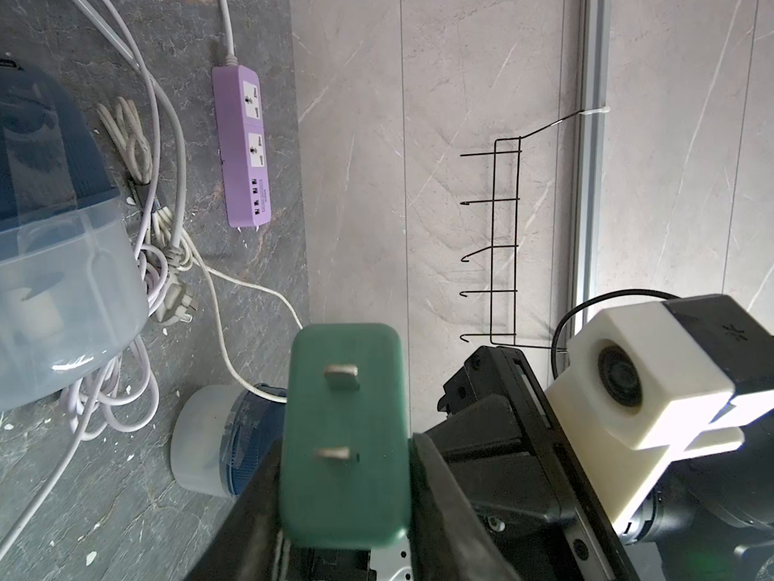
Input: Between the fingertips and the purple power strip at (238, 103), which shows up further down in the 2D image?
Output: the fingertips
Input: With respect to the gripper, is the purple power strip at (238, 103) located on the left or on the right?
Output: left
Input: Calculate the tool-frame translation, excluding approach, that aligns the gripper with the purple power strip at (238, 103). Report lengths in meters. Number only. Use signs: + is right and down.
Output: -0.114, -0.043
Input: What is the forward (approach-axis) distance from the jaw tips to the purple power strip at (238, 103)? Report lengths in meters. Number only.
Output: 0.344
